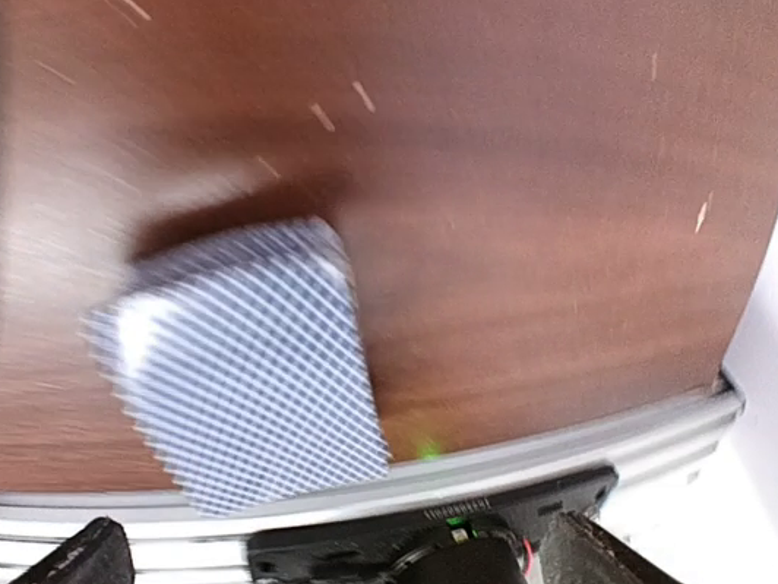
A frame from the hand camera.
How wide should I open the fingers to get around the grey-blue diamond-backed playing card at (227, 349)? 6.1 cm
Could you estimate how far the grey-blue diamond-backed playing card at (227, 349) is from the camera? 11.7 cm
